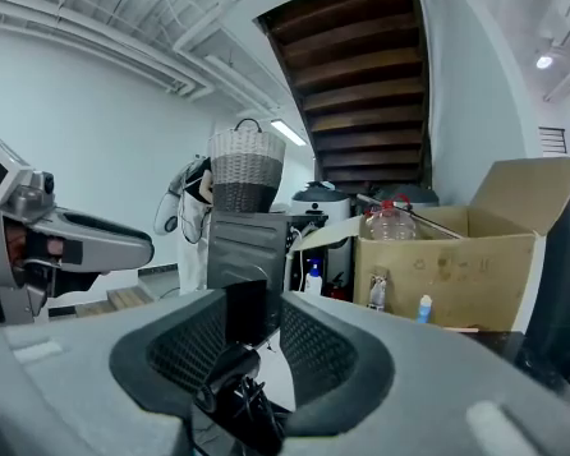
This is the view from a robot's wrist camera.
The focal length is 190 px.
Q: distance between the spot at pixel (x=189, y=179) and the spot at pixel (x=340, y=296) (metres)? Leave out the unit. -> 1.465
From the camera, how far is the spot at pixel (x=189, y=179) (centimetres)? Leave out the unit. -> 150.5
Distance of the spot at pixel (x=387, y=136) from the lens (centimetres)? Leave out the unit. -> 182.9
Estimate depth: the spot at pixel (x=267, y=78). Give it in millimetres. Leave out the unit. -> 1990
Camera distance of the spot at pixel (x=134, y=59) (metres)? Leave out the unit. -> 1.030
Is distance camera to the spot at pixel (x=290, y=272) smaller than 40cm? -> No
